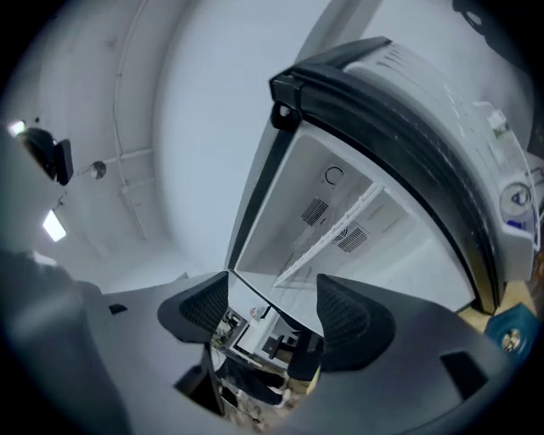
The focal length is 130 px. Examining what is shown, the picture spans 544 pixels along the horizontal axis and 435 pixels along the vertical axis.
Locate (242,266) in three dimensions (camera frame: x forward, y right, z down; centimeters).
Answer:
(34.6, -8.4, 14.6)

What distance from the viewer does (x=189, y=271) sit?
189.6 centimetres

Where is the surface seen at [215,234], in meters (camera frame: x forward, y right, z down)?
(1.061, -0.496, 0.168)

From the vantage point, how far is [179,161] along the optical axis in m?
0.911

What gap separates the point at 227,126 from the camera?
1.875 feet

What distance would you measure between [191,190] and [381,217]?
121.4 cm

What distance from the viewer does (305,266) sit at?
44.8 centimetres

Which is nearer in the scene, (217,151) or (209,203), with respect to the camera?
(217,151)

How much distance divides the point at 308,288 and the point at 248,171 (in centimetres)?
57.8

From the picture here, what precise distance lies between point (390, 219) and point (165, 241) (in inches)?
116.88

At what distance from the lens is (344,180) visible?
0.959 feet

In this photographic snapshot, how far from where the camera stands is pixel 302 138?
0.121 metres

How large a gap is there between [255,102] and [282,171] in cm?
54.6

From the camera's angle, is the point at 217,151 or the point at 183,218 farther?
the point at 183,218

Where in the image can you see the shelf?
[324, 240]

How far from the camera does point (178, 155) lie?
89.3cm

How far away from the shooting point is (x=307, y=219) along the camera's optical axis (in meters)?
0.393

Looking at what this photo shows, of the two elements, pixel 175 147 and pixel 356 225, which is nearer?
pixel 356 225
